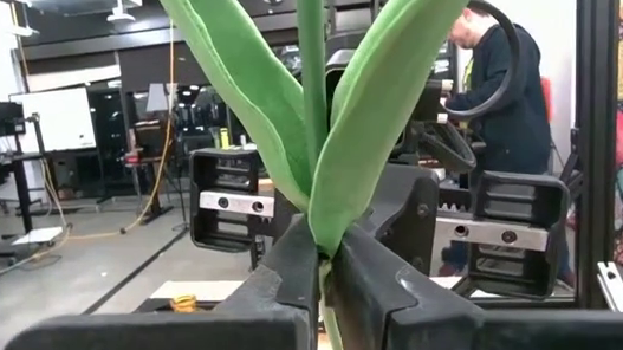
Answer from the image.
Q: What is the Euclidean distance between the surface at 263,2 and the surface at 507,189 (cm)? Number only.
A: 469
Q: What is the Euclidean distance between the surface at 105,176 and the surface at 441,199 (cm)? Number only.
A: 565
Q: What is the Euclidean distance between the surface at 25,122 and the surface at 491,271 (cm)? Number only.
A: 443
Q: how far away is the surface at 263,2 from the camera in this shot
Measure in cm. Number only.
A: 438
Q: Say whether the surface at 25,122 is located less than 200 cm from the camera that shot this. (Y/N)
A: N
Q: Give the depth of the surface at 441,199 relative to the camera. Measure in cm. Number only.
A: 19
